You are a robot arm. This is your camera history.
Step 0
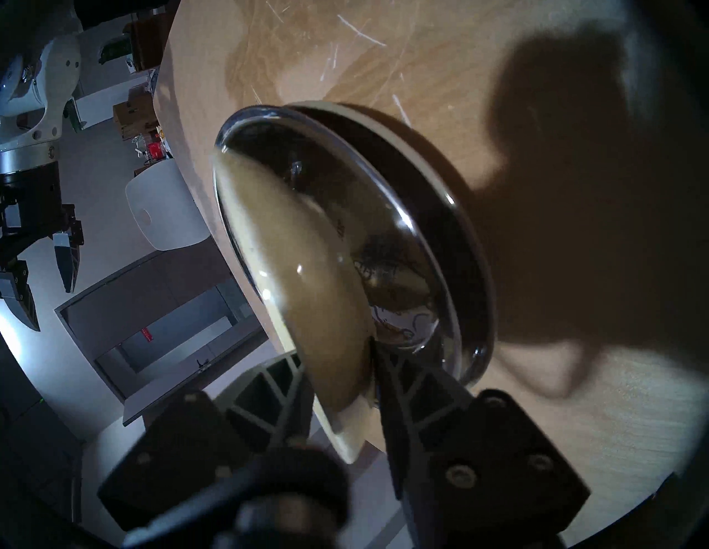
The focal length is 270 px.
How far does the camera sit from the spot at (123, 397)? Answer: 117.2 inches
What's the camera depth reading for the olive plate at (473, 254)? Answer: 3.8 inches
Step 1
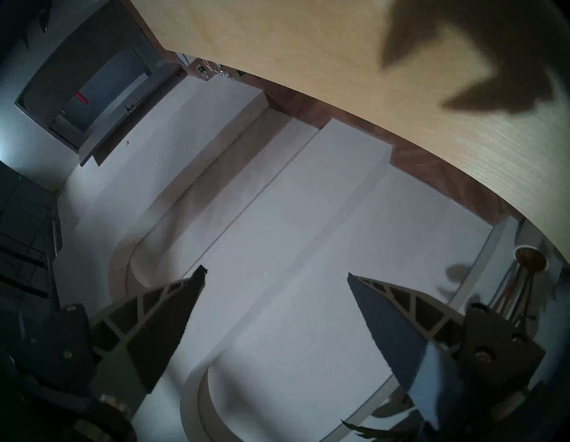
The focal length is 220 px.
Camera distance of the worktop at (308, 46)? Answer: 9.7 inches
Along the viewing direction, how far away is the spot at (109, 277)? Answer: 64.8 inches
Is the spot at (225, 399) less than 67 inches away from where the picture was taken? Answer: yes
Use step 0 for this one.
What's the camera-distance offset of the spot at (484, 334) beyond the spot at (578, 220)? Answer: 0.9 inches
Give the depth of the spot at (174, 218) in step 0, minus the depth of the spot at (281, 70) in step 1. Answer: 34.7 inches
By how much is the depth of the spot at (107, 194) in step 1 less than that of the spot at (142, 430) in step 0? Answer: 17.7 inches
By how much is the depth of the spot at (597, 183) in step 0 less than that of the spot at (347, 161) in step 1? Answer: 50.7 inches
